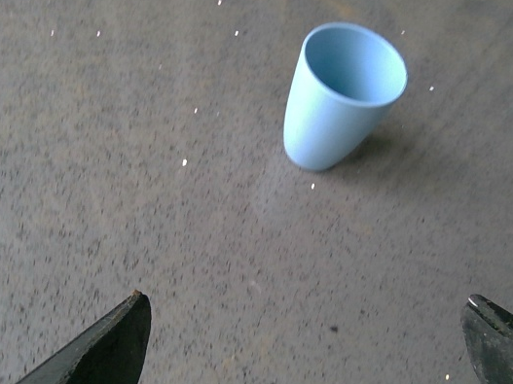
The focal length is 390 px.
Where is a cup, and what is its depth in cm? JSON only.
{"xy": [350, 77], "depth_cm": 31.4}
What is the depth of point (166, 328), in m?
0.265
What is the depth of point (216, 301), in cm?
28.0
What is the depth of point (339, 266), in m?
0.313
